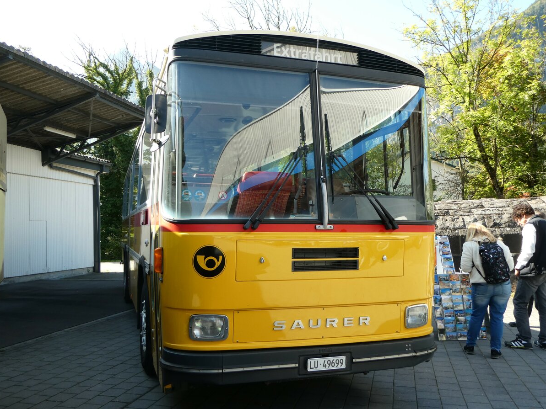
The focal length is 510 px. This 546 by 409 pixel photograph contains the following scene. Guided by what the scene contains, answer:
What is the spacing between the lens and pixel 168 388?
3.99m

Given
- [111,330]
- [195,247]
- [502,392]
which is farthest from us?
[111,330]

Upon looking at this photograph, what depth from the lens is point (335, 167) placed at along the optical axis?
425cm

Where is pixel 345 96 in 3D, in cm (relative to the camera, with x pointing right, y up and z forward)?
(63, 94, 442)

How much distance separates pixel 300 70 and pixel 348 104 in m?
0.51

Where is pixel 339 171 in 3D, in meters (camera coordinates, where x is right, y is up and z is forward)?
(0.55, 0.28, 4.26)

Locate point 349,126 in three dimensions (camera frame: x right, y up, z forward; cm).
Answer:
(66, 68, 441)

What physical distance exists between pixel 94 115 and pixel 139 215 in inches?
322

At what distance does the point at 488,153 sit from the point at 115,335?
19266 millimetres

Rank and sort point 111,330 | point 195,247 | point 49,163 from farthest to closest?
1. point 49,163
2. point 111,330
3. point 195,247

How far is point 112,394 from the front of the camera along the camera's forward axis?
4971mm

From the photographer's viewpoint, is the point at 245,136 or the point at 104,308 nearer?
the point at 245,136

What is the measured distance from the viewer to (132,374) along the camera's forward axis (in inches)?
222

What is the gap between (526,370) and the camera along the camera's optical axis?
18.5 feet

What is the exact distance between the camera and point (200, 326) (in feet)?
12.6

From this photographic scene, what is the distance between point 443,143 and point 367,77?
66.1 feet

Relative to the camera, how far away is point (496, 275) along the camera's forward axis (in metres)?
5.94

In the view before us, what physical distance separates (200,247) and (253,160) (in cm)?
83

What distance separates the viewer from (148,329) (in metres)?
5.19

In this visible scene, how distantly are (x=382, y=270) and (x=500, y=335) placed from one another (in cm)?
280

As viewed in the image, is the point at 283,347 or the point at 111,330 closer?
the point at 283,347

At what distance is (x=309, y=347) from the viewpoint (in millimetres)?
4016
